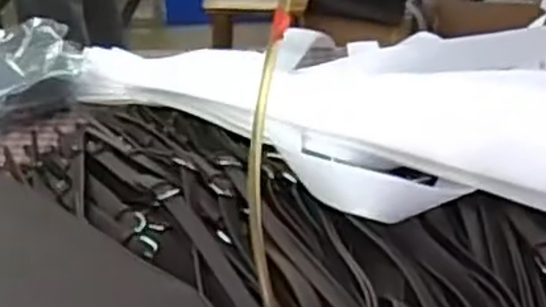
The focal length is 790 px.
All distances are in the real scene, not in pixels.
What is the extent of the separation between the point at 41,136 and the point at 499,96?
612 millimetres

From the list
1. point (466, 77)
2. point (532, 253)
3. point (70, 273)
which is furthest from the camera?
point (466, 77)

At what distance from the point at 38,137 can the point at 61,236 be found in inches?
14.94

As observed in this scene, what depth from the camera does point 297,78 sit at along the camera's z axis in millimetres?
1065

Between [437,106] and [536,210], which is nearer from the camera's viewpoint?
[536,210]

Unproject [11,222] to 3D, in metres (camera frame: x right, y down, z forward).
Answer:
(-0.250, 0.066, 0.737)

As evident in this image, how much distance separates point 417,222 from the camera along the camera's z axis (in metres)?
0.862

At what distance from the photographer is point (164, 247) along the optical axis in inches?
31.81

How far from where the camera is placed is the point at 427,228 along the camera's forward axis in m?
0.867

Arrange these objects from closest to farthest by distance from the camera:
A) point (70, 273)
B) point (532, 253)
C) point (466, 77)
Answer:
point (70, 273) < point (532, 253) < point (466, 77)

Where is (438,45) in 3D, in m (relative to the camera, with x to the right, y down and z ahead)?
(0.249, -0.164, 1.226)

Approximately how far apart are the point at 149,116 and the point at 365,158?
0.342m

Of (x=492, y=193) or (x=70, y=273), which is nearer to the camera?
(x=70, y=273)

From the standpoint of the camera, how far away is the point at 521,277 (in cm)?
80.7

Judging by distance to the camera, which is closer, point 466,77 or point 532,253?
point 532,253

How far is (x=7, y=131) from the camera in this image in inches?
44.43

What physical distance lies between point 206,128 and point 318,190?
0.251 m

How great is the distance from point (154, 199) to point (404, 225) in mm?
267

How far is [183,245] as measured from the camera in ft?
2.652

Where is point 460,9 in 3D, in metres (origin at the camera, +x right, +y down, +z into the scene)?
(0.559, -0.432, 2.431)

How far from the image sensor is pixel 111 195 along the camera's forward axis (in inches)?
34.78

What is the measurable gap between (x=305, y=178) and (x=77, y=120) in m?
0.388

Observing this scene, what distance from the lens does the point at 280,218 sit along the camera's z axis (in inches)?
33.71
